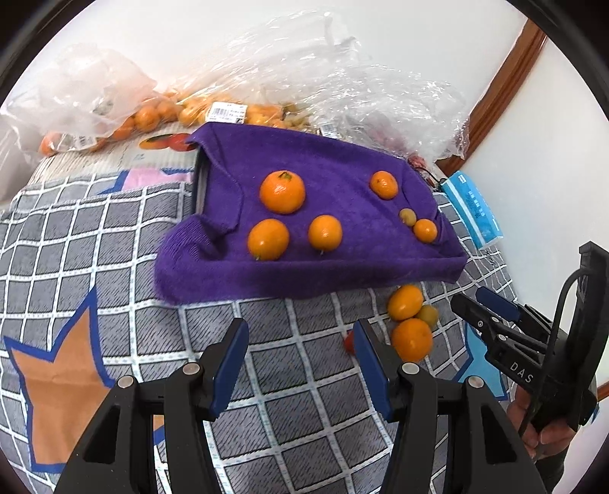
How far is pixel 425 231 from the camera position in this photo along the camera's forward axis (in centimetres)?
27.3

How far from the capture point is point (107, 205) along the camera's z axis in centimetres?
16.8

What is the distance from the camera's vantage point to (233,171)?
0.792ft

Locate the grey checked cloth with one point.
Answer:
(94, 243)

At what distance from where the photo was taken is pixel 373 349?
0.088 metres

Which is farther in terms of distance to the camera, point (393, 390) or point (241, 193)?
point (241, 193)

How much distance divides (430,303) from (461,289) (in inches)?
3.25

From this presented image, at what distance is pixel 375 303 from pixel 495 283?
0.308 metres

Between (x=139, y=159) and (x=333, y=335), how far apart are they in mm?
288

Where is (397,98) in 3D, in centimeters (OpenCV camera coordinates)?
(15.0, -25.4, 27.1)

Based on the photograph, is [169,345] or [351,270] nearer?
[169,345]

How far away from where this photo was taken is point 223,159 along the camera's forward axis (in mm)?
241

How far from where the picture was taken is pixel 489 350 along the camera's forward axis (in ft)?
0.366

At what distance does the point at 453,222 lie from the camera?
14.23 inches

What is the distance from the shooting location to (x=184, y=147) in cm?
24.7

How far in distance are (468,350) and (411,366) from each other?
0.238 meters

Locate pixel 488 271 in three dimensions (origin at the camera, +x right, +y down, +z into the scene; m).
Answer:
(0.338, 0.013, 0.322)

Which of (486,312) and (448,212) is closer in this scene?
(486,312)
